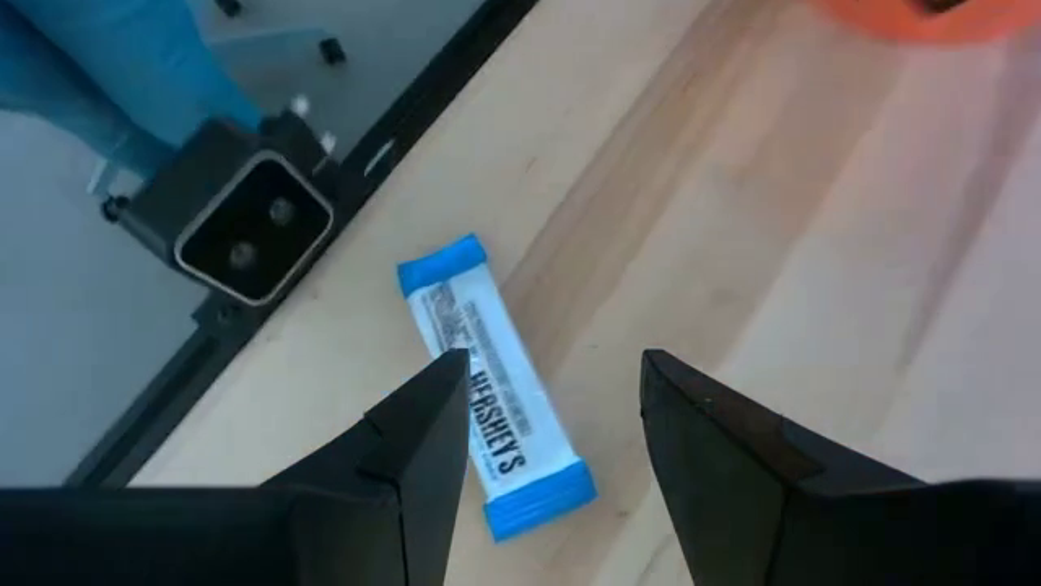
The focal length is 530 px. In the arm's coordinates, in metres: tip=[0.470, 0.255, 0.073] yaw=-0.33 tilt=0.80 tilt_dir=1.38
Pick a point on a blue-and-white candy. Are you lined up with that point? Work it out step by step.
Blue-and-white candy: pixel (492, 399)
Where the gripper would land if it went straight down: (579, 433)
Offset right in the picture ≈ -0.025 m
Offset up in the picture ≈ 0.008 m
Picture right, in the arm's axes = (cos(yaw), sin(yaw)) = (cos(-0.33), sin(-0.33)) = (0.946, -0.324)
Picture up, in the arm's axes = (-sin(yaw), cos(yaw)) = (0.324, 0.946)
Move = offset right × picture right + offset up × picture up = -0.025 × (0.946, -0.324) + 0.008 × (0.324, 0.946) = (-0.021, 0.016) m
Target = tip + move = (0.470, 0.255) + (-0.021, 0.016) = (0.449, 0.271) m
Length of the move = √((-0.021)² + 0.016²) = 0.026 m
Lined up (within 0.02 m)? 0.026 ≥ 0.02, so no
